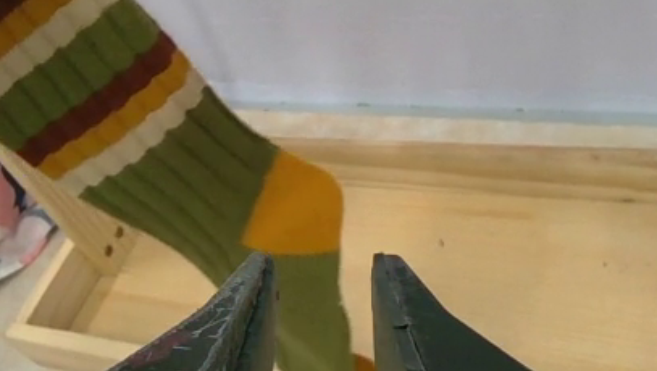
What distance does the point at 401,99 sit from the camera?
730 mm

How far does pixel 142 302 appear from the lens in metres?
0.624

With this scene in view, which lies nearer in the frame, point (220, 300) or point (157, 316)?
point (220, 300)

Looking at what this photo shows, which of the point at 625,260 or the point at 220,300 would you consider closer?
the point at 220,300

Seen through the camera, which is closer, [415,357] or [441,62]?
[415,357]

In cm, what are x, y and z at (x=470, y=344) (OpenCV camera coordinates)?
(1.9, 2.1, 9.4)

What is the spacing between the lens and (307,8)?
0.685 m

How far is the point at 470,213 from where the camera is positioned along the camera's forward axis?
58.0 cm

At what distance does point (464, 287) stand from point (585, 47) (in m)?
0.243

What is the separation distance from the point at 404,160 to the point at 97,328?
0.306 metres

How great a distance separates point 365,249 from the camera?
1.926 ft

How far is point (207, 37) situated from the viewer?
0.768 metres

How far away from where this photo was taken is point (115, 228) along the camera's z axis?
2.127 ft

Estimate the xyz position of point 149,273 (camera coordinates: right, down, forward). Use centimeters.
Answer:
(-16.3, 8.0, 64.2)

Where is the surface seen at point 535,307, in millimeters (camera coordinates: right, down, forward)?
(151, 89, 508)

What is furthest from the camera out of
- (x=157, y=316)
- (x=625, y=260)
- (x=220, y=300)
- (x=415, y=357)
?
(x=157, y=316)

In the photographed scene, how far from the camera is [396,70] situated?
2.303 ft

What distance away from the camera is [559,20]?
1.946 feet

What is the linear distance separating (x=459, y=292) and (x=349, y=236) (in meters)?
0.114

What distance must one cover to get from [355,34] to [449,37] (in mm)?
95

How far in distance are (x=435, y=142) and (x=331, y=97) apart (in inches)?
8.16

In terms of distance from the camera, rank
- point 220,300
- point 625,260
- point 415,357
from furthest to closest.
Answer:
1. point 625,260
2. point 220,300
3. point 415,357

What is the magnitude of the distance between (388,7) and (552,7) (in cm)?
15.0
